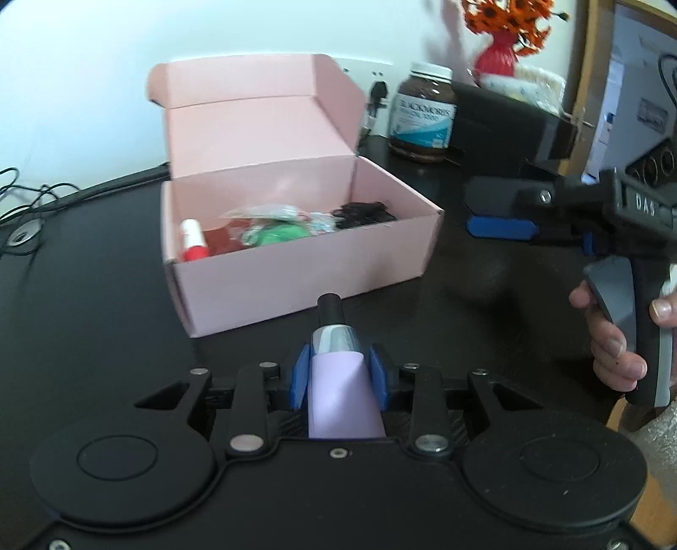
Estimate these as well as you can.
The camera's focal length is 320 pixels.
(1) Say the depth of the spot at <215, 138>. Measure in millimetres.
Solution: 245 millimetres
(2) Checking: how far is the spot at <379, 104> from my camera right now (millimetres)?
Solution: 561 millimetres
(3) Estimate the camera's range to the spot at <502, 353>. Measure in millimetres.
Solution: 185 millimetres
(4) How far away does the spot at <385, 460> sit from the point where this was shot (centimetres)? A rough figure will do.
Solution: 6 centimetres
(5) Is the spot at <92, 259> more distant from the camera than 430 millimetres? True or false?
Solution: false
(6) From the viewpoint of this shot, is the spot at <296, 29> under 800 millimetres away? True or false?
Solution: true
